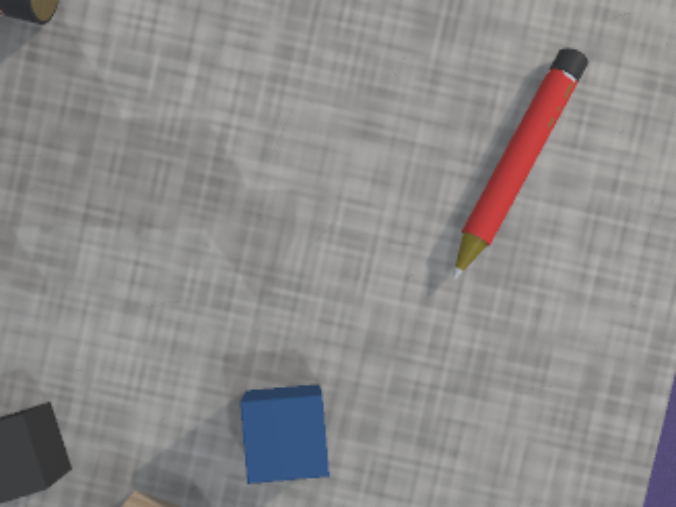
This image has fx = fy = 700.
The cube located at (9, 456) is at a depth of 253 mm.
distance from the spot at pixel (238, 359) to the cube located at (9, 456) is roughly 96 mm
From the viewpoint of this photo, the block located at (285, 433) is 258 mm away.
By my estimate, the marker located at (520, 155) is 288 mm from the camera.
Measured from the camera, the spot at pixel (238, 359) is 290 mm away.
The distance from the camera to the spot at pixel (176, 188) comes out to 292 mm.
